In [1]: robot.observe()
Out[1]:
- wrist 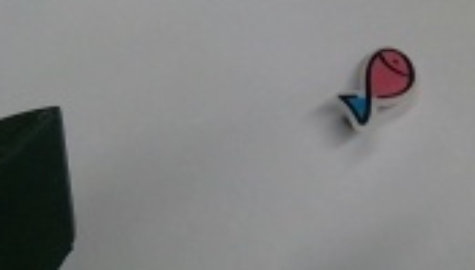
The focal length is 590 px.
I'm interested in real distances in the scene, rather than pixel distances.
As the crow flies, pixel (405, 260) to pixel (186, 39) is 11.6 centimeters.
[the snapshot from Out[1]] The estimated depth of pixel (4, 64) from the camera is 21.5 centimeters.
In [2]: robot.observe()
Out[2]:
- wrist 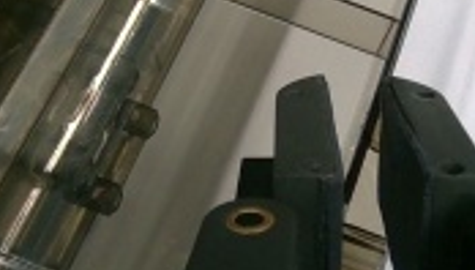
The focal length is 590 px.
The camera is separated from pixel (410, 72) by 21.2 centimeters.
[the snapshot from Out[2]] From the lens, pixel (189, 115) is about 21.1 centimeters away.
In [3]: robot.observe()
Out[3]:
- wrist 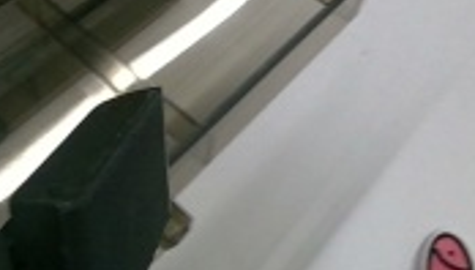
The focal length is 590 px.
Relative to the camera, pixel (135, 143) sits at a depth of 8.8 centimeters.
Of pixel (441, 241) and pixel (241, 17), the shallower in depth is pixel (441, 241).
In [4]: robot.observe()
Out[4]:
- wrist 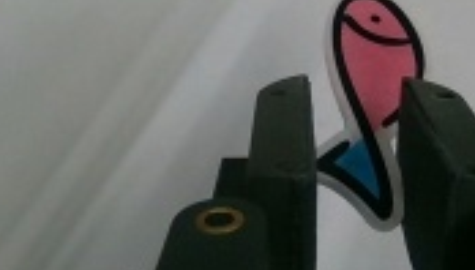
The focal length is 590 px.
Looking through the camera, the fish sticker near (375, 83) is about 9.8 centimeters away.
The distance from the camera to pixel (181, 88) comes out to 18.5 centimeters.
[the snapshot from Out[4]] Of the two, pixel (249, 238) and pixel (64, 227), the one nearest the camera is pixel (249, 238).
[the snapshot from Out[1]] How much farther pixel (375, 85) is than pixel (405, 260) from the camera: 3.0 centimeters.
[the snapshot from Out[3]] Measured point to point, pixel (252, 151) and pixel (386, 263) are 6.9 centimeters apart.
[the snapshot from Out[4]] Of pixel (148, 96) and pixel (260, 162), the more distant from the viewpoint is pixel (148, 96).
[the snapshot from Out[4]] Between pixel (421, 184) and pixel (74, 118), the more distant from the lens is pixel (74, 118).
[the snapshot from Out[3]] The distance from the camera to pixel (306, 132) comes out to 25.3 centimeters.
